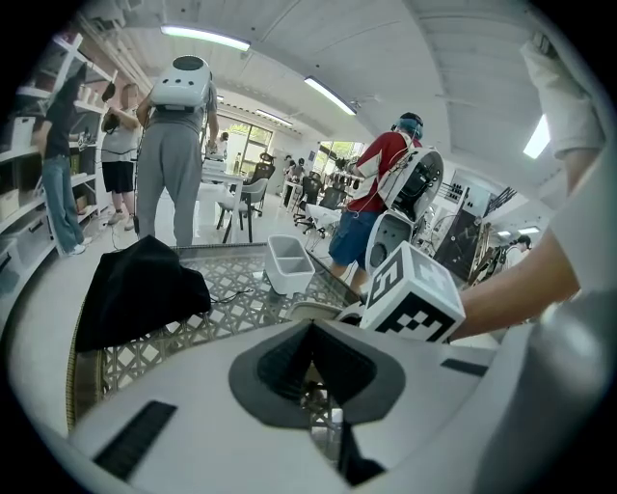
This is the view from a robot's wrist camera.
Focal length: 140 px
### what is distance between the table at (x=228, y=178) and the spot at (x=393, y=285)
About 139.6 centimetres, straight-line.

### Which is closest to the camera between the table at (x=228, y=178) and the spot at (x=425, y=279)?
The spot at (x=425, y=279).

### I wonder if the spot at (x=302, y=260) is further away from the camera than the spot at (x=206, y=232). Reply YES or NO.
NO

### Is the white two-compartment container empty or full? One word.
Empty

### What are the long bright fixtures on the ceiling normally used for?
They are used to light the room.

### What is the direct line distance between the spot at (x=425, y=153) and the spot at (x=425, y=279)?
It's about 89.8 centimetres.

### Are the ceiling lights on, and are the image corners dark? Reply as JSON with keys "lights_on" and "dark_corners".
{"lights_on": true, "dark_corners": true}

